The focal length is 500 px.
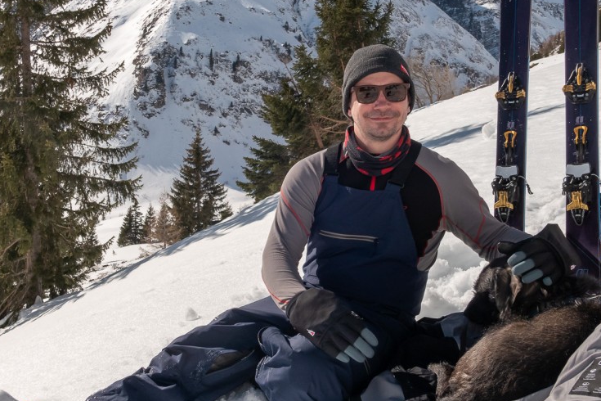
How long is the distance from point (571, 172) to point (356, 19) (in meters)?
12.9

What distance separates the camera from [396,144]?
9.29 feet

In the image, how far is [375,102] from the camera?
2790 mm

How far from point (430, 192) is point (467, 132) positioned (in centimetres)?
822

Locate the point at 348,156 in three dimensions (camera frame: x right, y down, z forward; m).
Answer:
(0.27, -0.25, 2.86)

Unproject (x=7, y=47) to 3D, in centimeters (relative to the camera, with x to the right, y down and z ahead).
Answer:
(-622, -324, 1009)

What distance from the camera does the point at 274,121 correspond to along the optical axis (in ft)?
69.6

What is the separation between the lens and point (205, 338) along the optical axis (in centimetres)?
259

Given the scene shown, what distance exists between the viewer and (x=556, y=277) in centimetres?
243

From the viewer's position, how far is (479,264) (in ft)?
13.0

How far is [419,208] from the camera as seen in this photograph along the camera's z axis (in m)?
2.84

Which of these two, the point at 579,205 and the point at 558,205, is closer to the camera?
the point at 579,205

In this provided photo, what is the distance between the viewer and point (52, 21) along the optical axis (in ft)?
36.5

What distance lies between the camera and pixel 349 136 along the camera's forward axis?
2.91 meters

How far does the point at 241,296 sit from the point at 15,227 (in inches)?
328

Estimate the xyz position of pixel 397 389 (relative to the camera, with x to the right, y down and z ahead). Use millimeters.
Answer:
(423, 829, 2257)

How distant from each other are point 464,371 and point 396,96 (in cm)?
146

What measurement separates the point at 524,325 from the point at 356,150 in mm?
1208

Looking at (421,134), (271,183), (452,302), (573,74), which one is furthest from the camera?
(271,183)

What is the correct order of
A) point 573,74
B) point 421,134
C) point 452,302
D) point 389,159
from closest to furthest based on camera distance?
1. point 389,159
2. point 452,302
3. point 573,74
4. point 421,134

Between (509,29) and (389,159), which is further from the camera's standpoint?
(509,29)

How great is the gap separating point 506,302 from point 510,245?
0.92 feet
